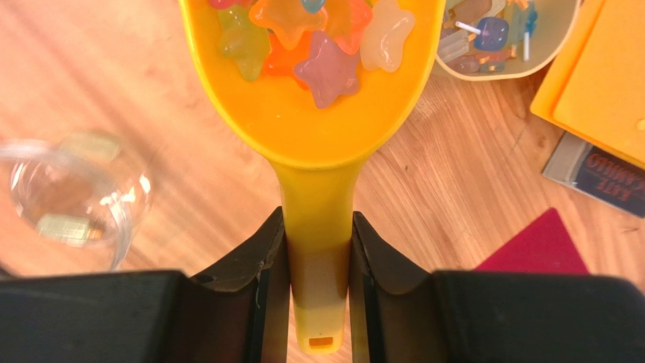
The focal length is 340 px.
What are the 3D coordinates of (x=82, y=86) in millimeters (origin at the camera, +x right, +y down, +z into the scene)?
(-140, -55, 194)

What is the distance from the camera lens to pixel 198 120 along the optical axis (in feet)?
0.705

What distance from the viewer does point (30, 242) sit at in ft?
0.711

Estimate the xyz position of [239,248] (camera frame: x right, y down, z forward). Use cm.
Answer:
(-2.4, 2.0, 9.9)

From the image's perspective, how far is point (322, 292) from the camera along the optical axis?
0.379 ft

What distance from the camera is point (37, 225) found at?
0.213 m

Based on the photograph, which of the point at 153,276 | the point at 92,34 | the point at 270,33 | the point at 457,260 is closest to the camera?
the point at 153,276

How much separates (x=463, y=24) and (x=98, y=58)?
0.221 metres

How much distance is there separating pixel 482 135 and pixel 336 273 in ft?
0.680

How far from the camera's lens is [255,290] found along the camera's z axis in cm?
6.9

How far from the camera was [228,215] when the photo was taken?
0.241 metres

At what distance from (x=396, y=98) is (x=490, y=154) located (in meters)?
0.223

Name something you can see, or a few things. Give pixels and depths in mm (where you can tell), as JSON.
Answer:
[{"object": "yellow scoop", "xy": [314, 110], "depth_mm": 87}, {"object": "small glass jar", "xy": [63, 197]}]

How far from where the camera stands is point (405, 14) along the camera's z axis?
0.080 meters

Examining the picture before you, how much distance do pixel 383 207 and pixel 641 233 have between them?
0.971ft

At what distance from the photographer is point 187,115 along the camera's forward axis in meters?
0.212

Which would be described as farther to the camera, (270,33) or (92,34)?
(92,34)

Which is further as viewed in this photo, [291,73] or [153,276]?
[291,73]
